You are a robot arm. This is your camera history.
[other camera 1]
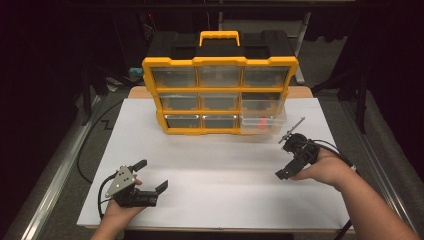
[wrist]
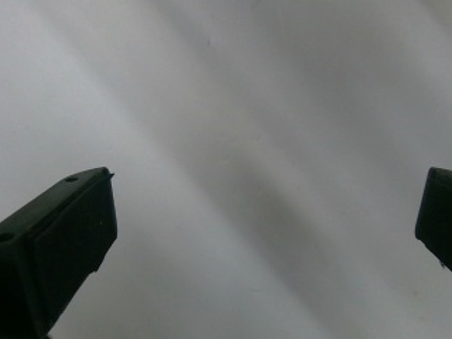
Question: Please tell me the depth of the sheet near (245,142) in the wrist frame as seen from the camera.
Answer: 17.0 cm

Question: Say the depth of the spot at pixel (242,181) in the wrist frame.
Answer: 17.2 cm

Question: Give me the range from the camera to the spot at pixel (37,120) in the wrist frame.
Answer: 17.8 cm

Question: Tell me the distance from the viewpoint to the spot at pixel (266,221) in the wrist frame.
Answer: 17.2 cm

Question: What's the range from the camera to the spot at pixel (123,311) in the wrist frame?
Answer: 18.2 cm

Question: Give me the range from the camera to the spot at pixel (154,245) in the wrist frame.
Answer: 17.8 cm

